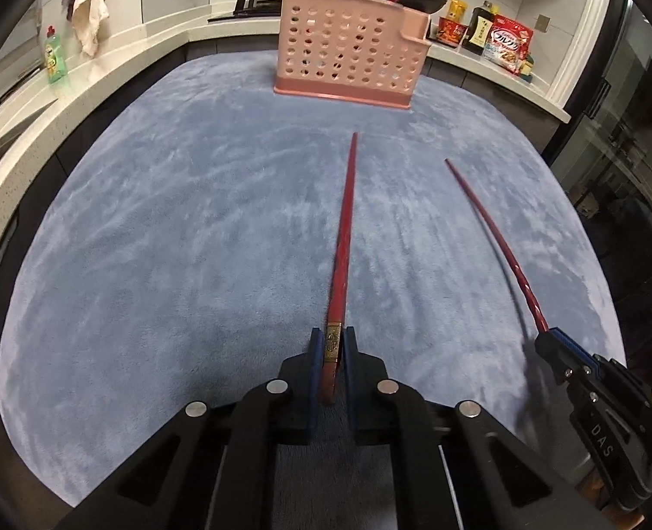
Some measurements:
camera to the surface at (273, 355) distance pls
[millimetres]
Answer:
about 132 millimetres
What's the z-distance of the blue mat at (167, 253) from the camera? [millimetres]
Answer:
about 152 millimetres
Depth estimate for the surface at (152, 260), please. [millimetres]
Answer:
about 148 millimetres
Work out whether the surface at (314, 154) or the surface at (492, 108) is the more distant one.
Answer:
the surface at (492, 108)
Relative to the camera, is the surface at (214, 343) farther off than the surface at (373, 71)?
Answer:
no
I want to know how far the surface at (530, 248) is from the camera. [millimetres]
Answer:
about 205 millimetres
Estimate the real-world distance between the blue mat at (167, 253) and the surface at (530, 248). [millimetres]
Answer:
about 308 millimetres
